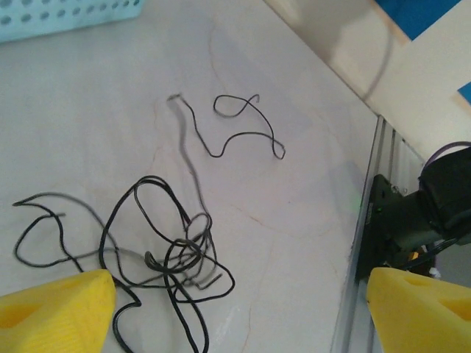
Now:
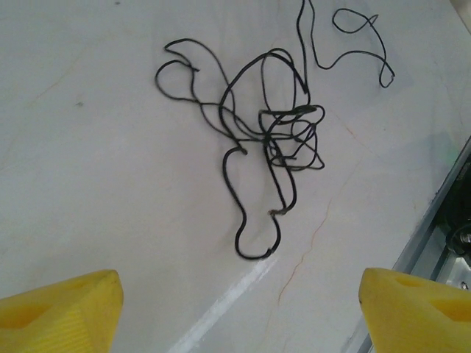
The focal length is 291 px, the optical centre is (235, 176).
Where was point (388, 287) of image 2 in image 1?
on the gripper
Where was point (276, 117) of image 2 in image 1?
[171, 241]
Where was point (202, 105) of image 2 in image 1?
[77, 260]
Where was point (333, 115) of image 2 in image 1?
[234, 209]
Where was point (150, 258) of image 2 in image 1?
out of view
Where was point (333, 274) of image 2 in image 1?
out of view
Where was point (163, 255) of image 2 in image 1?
out of view
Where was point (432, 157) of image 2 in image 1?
[339, 211]
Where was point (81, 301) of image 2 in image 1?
on the gripper
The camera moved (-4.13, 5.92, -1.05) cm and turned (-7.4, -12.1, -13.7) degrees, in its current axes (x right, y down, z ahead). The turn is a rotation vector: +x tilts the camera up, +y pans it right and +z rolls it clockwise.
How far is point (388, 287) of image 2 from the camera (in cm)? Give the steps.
Same point in image 1: it moves with the camera, so can't triangulate
Estimated depth ≈ 7.8 cm
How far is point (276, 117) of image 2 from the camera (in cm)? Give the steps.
Same point in image 1: (171, 241)
Lens distortion: small
With the camera's turn undone = (171, 241) rotated by (7.4, 12.1, 13.7) degrees = (225, 192)
Parallax in y = 192 - 117 = 75 px
Pixels from centre = 192 - 176 = 16 px
Depth = (focal length * move down - pixels from centre * move ahead) / parallax = (291 * 5.92 - 16 * (-1.05)) / 75 = (1722.72 - (-16.8)) / 75 = 1739.52 / 75 = 23.2 cm
